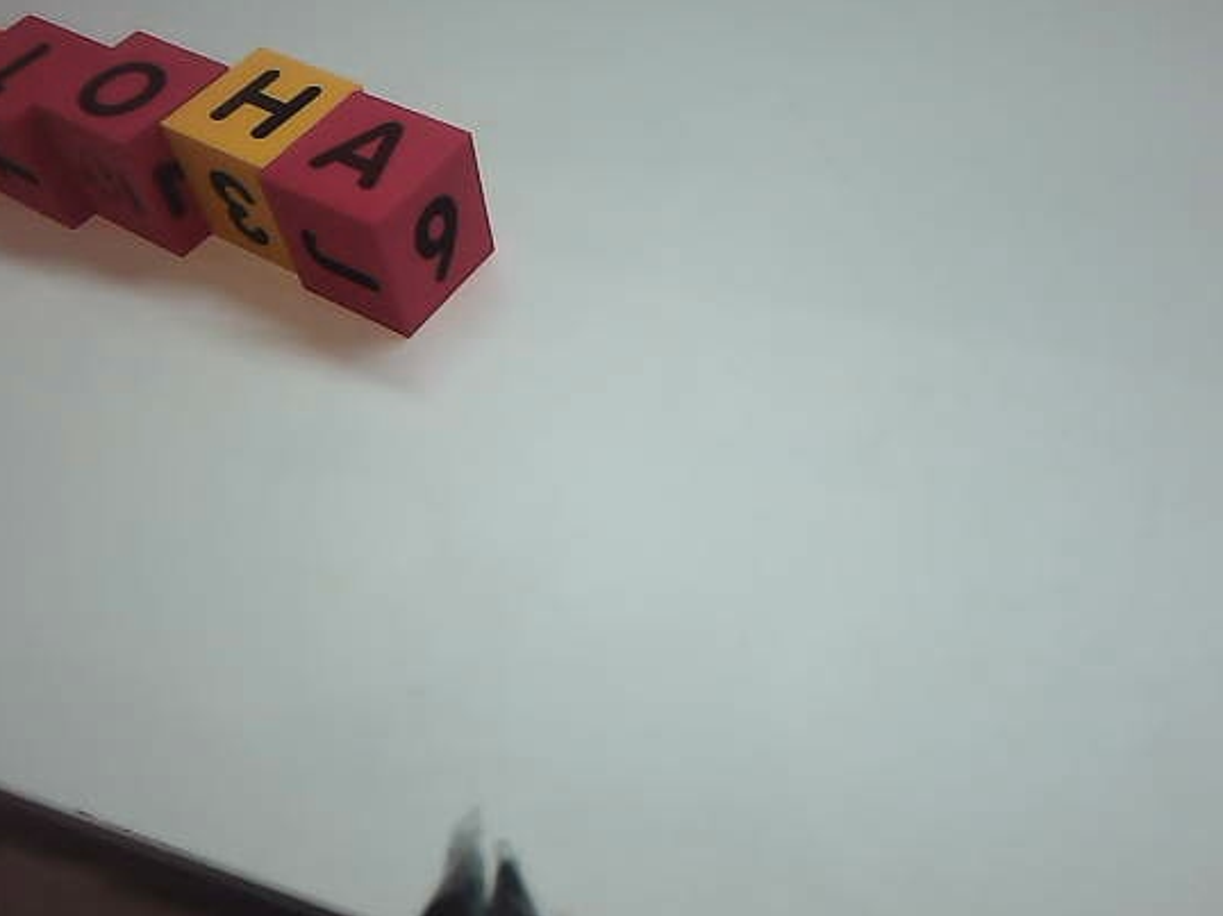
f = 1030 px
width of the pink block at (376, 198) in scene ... 78mm
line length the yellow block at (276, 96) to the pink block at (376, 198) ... 70mm
